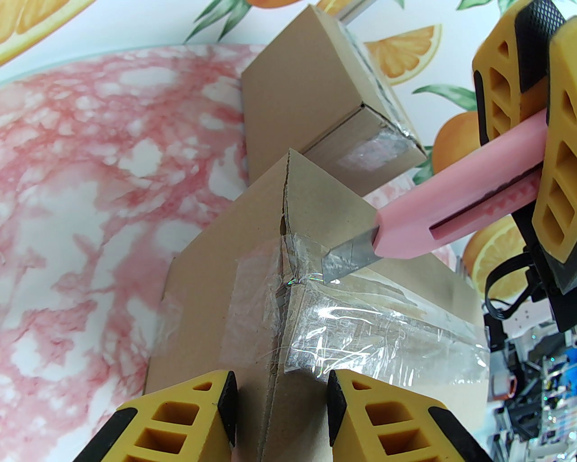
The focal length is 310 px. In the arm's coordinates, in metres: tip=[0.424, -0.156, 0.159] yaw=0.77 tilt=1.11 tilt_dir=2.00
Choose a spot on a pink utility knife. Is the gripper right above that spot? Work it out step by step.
Pink utility knife: pixel (451, 212)
Spot straight below the gripper: (264, 372)
Gap right in the image ≈ 0.007 m
Gap up in the image ≈ 0.028 m
Image right, in the arm's axes = (cos(yaw), sin(yaw)) = (cos(0.77), sin(0.77)) = (0.718, 0.696)
Image up, in the arm's axes = (-sin(yaw), cos(yaw)) = (-0.696, 0.718)
Move = gap right × image right + gap up × image up = 0.007 × (0.718, 0.696) + 0.028 × (-0.696, 0.718) = (-0.014, 0.025) m
New position = tip + move = (0.424, -0.156) + (-0.014, 0.025) = (0.410, -0.131) m
Length of the move = √((-0.014)² + 0.025²) = 0.029 m
Lined up (within 0.02 m)? 0.029 ≥ 0.02, so no
